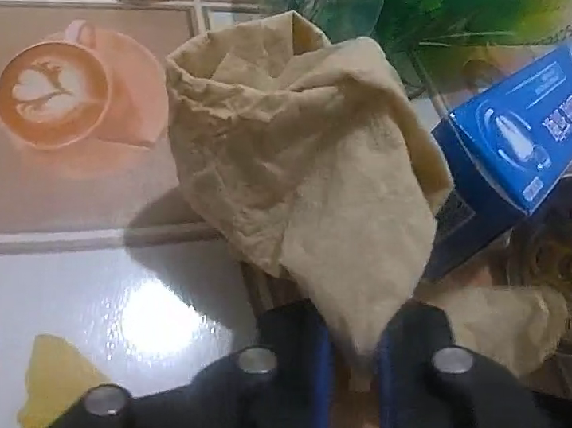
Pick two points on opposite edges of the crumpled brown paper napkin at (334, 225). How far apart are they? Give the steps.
True size ≈ 4.6 cm
Endpoints: (267, 275), (439, 149)
Size in pixels = √((439 - 267)² + (275 - 149)²) = 213 px
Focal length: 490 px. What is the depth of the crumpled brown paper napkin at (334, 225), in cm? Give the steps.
Depth = focal length × true size / size in pixels = 490 × 4.6 / 213 = 10.6 cm
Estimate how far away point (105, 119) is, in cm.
13.9
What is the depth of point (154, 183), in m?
0.136
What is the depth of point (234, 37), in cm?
10.3
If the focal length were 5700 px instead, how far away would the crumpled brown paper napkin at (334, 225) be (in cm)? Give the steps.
Depth = focal length × true size / size in pixels = 5700 × 4.6 / 213 = 123.1 cm
